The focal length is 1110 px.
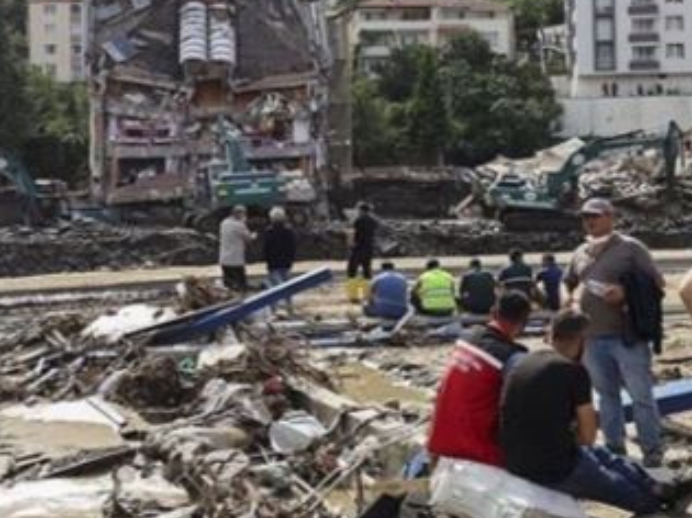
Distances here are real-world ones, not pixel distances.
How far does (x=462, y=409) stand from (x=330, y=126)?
149 ft

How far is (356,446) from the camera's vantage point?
8.39m

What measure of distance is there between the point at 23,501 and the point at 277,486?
2025 mm

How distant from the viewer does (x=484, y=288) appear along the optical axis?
15.5m

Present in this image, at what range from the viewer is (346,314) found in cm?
1901

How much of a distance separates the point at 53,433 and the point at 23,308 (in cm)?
1349

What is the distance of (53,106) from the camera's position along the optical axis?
6370 centimetres

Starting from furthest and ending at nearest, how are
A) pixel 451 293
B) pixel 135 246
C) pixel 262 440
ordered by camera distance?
pixel 135 246
pixel 451 293
pixel 262 440

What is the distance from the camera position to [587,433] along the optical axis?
5.91 meters

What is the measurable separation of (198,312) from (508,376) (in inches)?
348

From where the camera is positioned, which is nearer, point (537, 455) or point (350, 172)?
point (537, 455)

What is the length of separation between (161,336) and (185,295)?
1.71 meters

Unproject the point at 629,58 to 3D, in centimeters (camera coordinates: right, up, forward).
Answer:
(1899, 1374, 7815)

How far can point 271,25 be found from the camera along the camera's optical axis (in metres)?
50.7

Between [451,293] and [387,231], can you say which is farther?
[387,231]

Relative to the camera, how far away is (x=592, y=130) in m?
68.6

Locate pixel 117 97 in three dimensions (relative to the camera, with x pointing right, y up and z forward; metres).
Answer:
(-10.03, 7.09, 47.68)

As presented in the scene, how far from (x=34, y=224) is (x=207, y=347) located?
27.7 metres

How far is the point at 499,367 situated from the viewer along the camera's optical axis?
231 inches

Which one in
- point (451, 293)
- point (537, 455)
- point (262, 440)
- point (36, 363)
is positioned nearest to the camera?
point (537, 455)

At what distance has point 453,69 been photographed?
66.4 metres

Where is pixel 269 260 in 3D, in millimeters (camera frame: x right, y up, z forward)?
(-1282, -18, 18351)

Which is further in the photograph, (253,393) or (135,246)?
(135,246)
